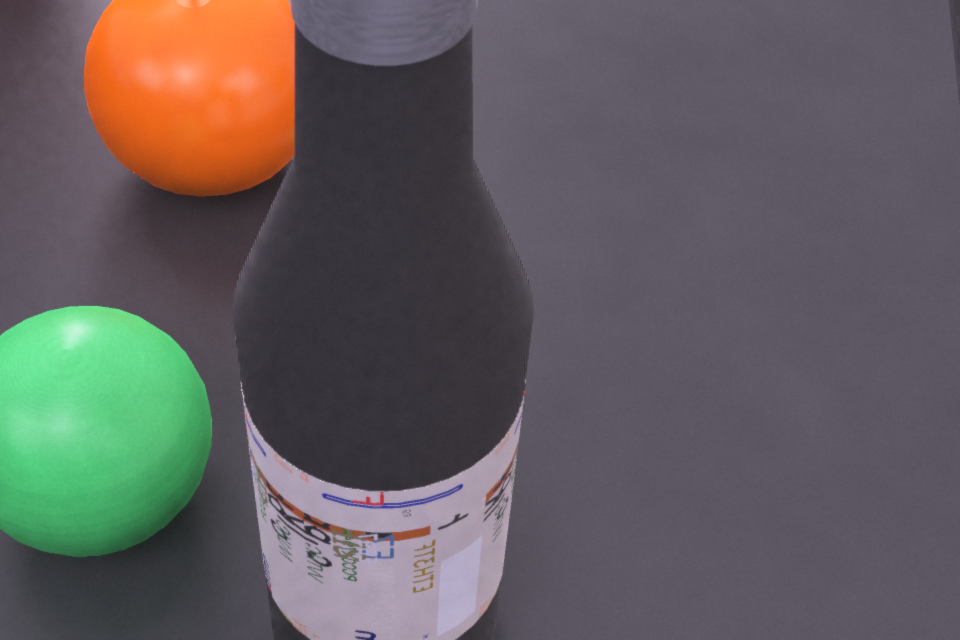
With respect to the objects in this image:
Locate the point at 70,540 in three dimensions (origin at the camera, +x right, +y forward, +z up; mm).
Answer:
(-104, 385, -56)

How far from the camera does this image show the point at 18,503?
37.7cm

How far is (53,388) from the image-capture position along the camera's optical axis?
0.373 m

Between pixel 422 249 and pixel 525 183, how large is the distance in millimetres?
254

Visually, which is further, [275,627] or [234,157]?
[234,157]

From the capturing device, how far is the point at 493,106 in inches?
21.20

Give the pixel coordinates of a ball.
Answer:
(96, 430)

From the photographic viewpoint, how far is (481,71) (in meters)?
0.550

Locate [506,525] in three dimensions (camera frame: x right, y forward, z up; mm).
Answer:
(6, 353, -48)

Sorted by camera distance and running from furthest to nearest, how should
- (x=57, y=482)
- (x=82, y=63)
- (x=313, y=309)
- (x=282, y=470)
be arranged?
(x=82, y=63)
(x=57, y=482)
(x=282, y=470)
(x=313, y=309)

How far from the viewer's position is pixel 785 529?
1.427 feet

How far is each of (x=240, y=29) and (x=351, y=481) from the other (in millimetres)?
205

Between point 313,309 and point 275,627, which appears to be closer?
point 313,309

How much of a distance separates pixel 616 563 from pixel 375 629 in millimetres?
100

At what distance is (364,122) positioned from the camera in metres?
0.244

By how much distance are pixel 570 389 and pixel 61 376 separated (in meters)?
0.158

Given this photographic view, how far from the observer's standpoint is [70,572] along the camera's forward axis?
1.362 ft

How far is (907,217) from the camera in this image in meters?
0.514
